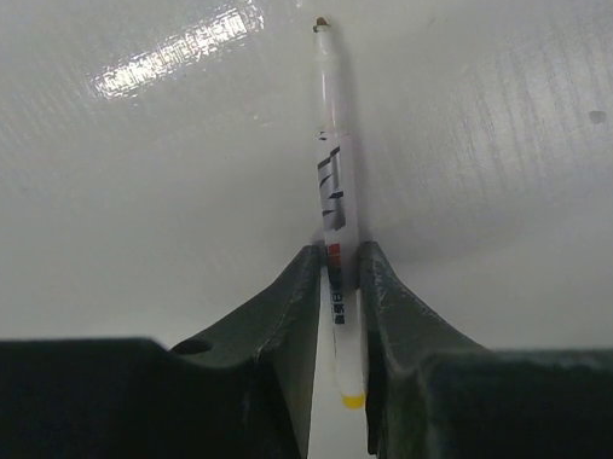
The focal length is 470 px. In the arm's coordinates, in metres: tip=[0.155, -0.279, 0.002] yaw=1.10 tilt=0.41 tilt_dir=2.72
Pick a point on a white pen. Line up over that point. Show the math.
White pen: pixel (334, 145)
Where the gripper would land: (340, 252)
Offset right in the image ≈ 0.000 m
Offset up in the image ≈ 0.042 m
Image right, in the arm's axes = (cos(yaw), sin(yaw)) = (cos(1.10), sin(1.10)) = (0.454, 0.891)
Image up, in the arm's axes = (-sin(yaw), cos(yaw)) = (-0.891, 0.454)
Move = offset right · image right + offset up · image up = 0.000 · (0.454, 0.891) + 0.042 · (-0.891, 0.454) = (-0.037, 0.019) m
New position = tip + move = (0.155, -0.279) + (-0.037, 0.019) = (0.118, -0.260) m
Distance to move = √((-0.037)² + 0.019²) = 0.042 m
Lined up already (within 0.02 m)? 0.042 ≥ 0.02, so no
